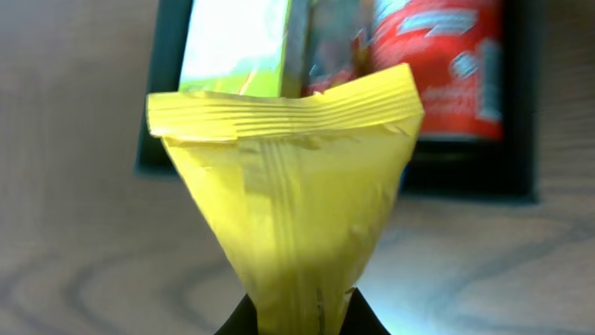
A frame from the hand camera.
The spot at pixel (460,266) is at a depth of 19.2 cm.
Comparing how far the spot at pixel (436,162) and the spot at pixel (438,246) are from the camera, the farther is the spot at pixel (438,246).
The spot at pixel (551,60) appears at a camera distance of 18.9 cm.
The estimated depth of the spot at pixel (552,197) from the camera is 18.1 cm.
